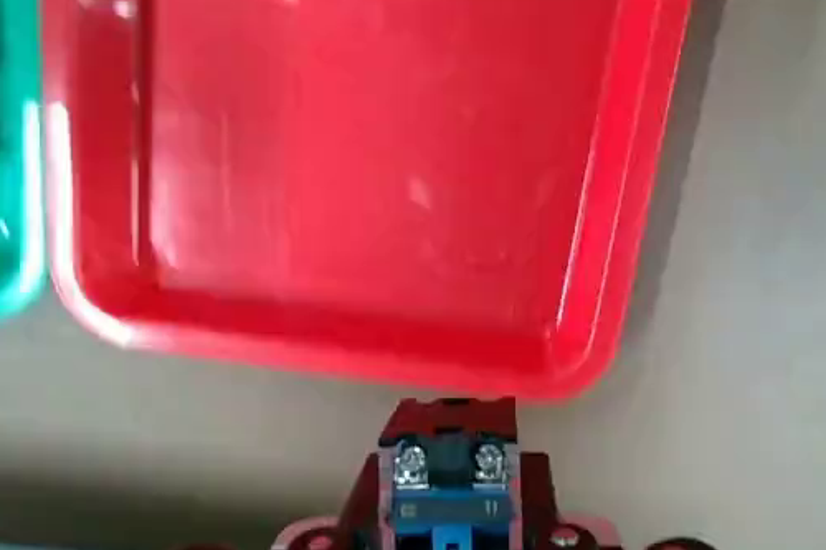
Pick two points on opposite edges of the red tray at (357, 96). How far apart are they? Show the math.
Real size ~ 26.4 cm
Edges: (48, 127), (663, 127)
Size in the image = 663 - 48 = 615 px
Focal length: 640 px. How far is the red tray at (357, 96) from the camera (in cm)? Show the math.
Distance = focal length * real size / size in the image = 640 * 26.4 / 615 = 27.5 cm
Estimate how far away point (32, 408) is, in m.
0.339
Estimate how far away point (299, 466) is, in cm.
35.0
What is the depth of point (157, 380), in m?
0.336
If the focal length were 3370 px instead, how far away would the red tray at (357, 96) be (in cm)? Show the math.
Distance = focal length * real size / size in the image = 3370 * 26.4 / 615 = 144.7 cm
